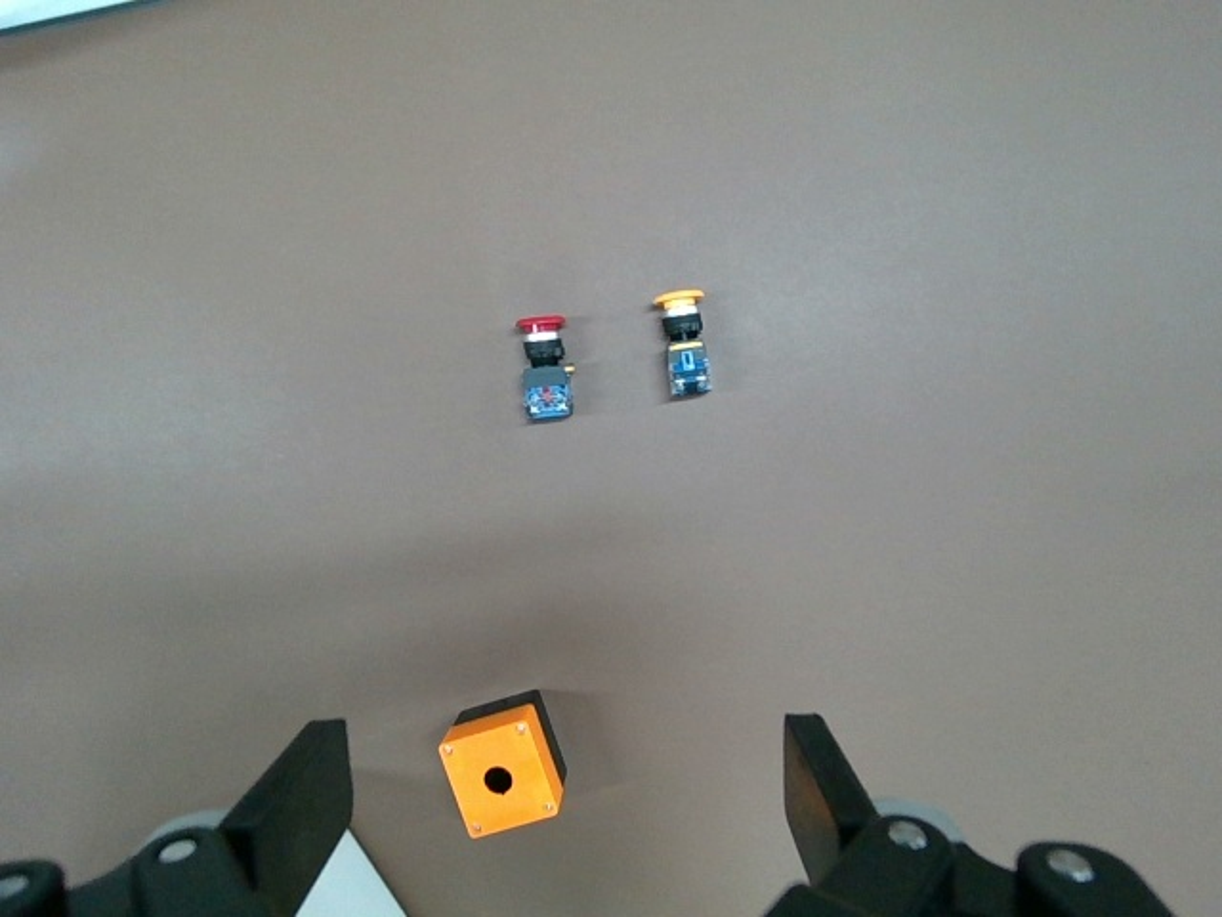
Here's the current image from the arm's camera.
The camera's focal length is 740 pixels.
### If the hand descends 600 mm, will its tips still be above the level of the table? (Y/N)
N

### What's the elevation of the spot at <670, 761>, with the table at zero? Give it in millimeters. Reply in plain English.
Its height is 0 mm.

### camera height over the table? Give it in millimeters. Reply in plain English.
It's 590 mm up.

